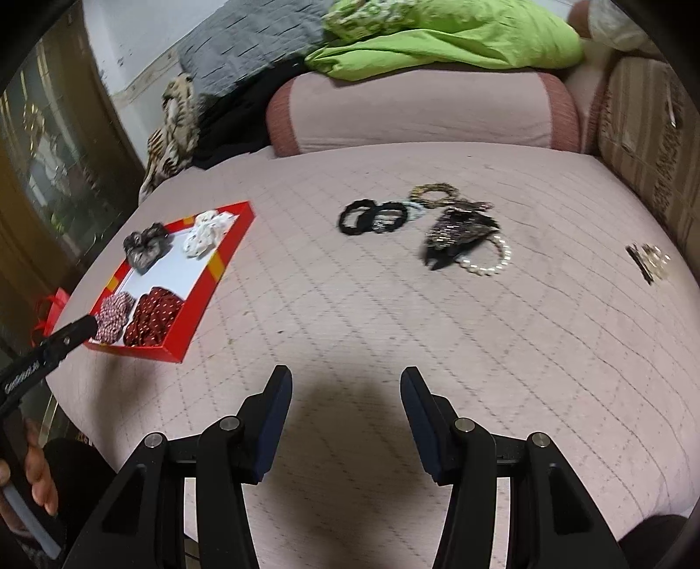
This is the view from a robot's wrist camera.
Prompt: What's the camera's distance to the spot at (380, 154)?
1: 181.5 centimetres 2: 114.6 centimetres 3: 45.7 centimetres 4: 72.4 centimetres
Response: 3

Prompt: Camera-to-spot at (227, 265) range?
1: 57.1 centimetres 2: 32.1 centimetres 3: 18.0 centimetres
Response: 2

Prompt: Is it more than 40 centimetres from the camera to the spot at (446, 361)?
1: Yes 2: No
Response: 2

Prompt: Length of the straight line joining the spot at (211, 442) and the spot at (380, 154)?
1: 52.1 centimetres 2: 90.6 centimetres 3: 157.4 centimetres
Response: 1

Prompt: At what distance from the camera does the spot at (211, 442) appear?
1: 4.0 centimetres 2: 2.4 centimetres 3: 6.5 centimetres 4: 1.5 centimetres
Response: 3

